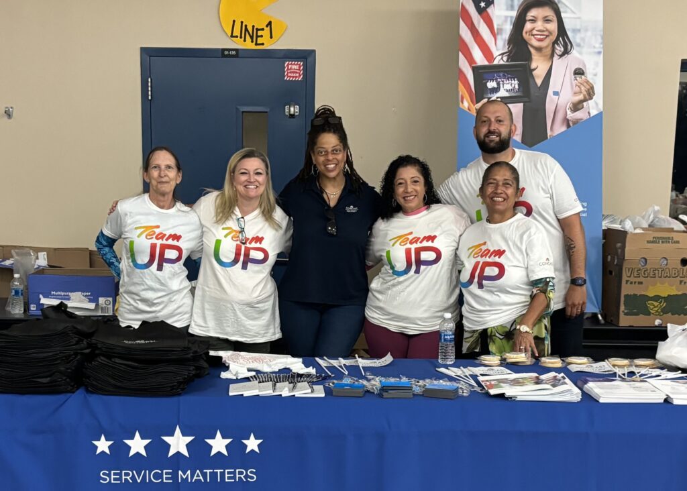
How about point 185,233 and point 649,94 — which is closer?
point 185,233

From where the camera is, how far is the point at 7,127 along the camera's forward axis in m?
4.23

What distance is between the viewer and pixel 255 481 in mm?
1940

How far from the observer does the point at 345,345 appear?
2.88 m

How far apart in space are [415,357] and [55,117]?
2.83 m

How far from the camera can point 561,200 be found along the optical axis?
3.03 m

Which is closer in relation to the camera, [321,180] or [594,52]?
[321,180]

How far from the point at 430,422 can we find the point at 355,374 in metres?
0.39

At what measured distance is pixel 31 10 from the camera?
4.15 metres

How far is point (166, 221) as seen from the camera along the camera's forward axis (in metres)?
2.81

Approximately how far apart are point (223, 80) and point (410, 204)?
1.85 meters

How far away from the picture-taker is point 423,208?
9.57ft

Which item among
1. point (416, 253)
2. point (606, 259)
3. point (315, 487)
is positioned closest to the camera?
point (315, 487)

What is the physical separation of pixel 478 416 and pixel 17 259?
2.93m

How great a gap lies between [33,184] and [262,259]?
2213 millimetres

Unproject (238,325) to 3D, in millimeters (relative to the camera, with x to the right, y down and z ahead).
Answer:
(-431, 329, 2797)

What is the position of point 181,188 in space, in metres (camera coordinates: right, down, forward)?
(-1.02, -0.36, 4.27)

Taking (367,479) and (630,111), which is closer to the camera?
(367,479)

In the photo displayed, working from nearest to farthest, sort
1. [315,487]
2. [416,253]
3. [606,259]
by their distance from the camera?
[315,487], [416,253], [606,259]

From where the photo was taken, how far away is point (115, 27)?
13.6ft

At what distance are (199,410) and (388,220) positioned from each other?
1.27m

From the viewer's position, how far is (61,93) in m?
4.21

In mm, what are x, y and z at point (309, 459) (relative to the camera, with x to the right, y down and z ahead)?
(-97, 610, 1944)
